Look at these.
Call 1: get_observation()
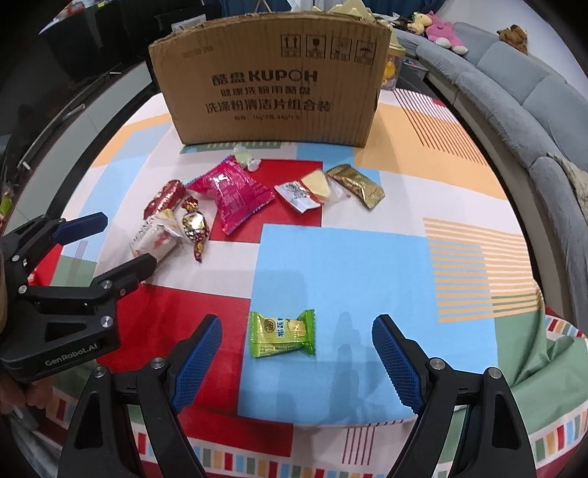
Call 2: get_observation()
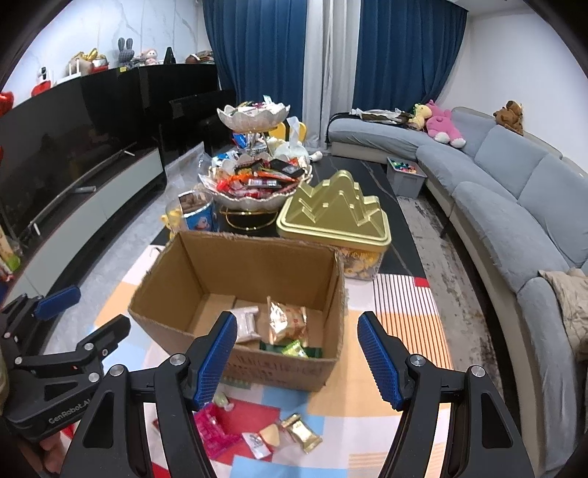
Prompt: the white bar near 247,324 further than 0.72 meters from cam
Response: nope

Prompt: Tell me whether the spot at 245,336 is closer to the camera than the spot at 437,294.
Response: yep

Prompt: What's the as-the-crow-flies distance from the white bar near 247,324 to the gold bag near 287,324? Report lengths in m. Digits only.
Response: 0.067

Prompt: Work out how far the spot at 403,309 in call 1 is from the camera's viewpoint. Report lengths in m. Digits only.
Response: 0.159

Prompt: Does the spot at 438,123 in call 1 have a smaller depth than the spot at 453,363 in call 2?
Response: yep

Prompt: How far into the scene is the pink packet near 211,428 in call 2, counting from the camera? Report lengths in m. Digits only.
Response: 0.206

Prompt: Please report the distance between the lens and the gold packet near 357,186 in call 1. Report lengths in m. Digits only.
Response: 0.201

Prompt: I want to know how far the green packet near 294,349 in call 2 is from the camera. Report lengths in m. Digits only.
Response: 0.299

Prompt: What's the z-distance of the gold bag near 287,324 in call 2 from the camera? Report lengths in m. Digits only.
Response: 0.302

